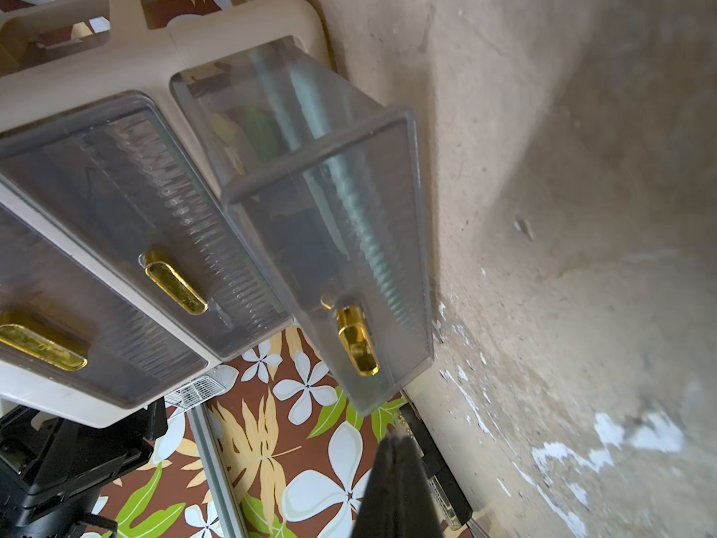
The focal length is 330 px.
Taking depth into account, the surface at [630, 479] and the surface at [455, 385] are 15.4 centimetres apart.
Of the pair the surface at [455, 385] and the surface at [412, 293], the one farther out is the surface at [455, 385].
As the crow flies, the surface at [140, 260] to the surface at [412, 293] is 15.3 centimetres.
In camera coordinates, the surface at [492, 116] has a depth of 8.9 centimetres.
